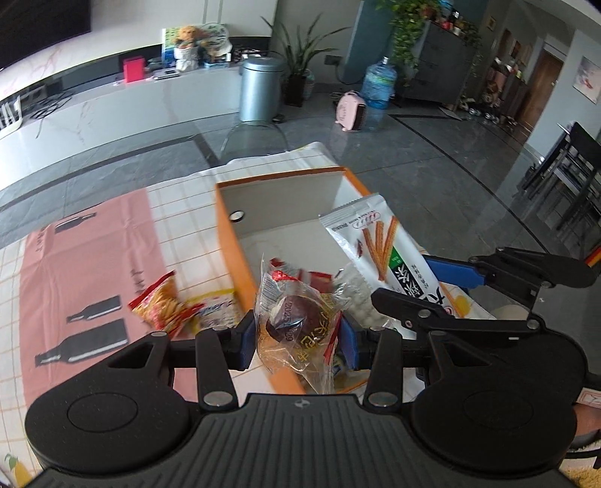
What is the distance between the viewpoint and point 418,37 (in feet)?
5.91

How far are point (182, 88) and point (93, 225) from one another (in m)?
1.33

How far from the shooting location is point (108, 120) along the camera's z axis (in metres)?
1.19

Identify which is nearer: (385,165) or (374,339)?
(374,339)

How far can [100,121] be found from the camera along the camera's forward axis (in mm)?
1155

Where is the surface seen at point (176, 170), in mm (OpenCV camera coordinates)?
(-588, -385, 1192)

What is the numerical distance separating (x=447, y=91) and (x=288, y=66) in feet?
6.63

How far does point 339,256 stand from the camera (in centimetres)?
46.4

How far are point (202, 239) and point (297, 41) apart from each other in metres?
1.92

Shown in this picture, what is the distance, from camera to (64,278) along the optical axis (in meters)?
0.34

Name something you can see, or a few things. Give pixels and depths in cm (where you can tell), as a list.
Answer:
- red chip bag (157,304): 30.0 cm
- checked tablecloth (180,225): 44.8 cm
- clear-wrapped chocolate cake (296,319)

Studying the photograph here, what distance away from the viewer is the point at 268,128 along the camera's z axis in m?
1.57

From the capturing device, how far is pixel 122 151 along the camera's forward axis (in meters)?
1.25

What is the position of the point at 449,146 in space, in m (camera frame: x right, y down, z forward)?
(1.217, -0.862, 1.946)

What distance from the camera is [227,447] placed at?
0.04 m

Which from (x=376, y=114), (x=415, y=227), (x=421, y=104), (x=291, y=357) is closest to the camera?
(x=291, y=357)

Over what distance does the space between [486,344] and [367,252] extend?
3.83 inches

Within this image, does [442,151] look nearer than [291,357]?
No
